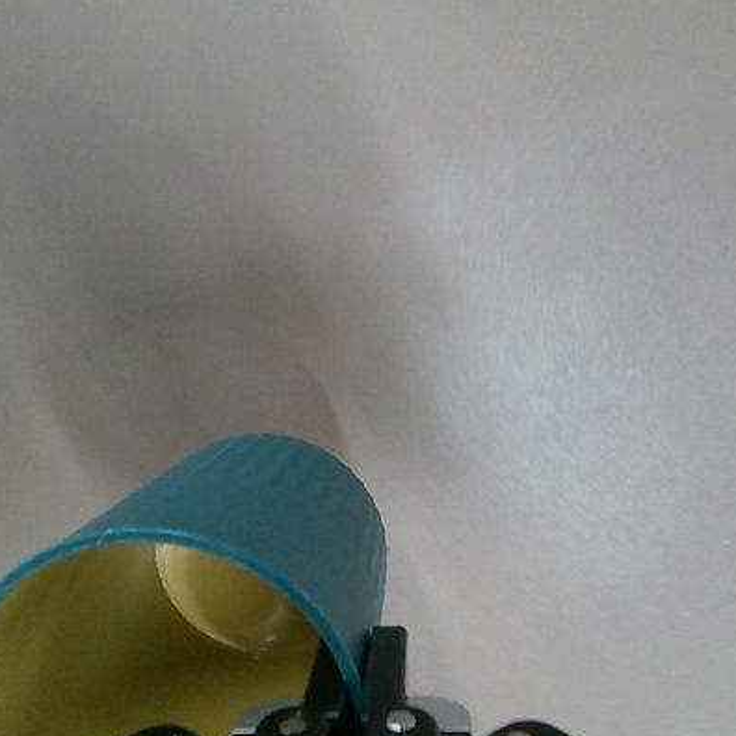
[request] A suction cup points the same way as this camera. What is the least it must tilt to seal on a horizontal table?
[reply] 7°
